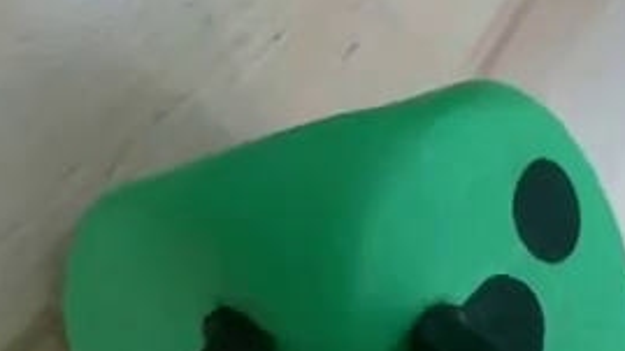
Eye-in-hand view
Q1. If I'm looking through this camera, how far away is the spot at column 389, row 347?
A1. 3.7 inches

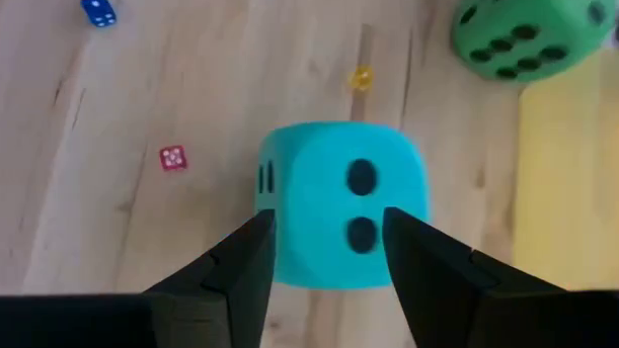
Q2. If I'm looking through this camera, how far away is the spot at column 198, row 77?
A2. 8.6 inches

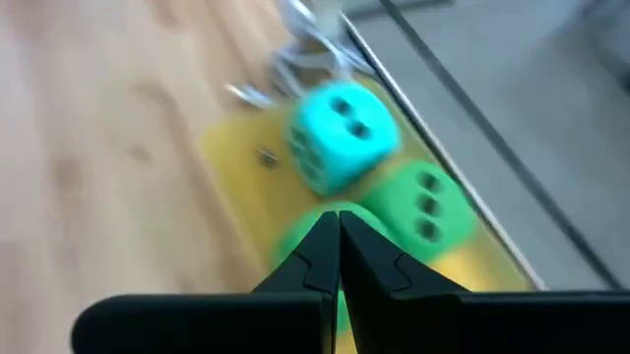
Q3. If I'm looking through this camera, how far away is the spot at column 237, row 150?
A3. 13.3 inches

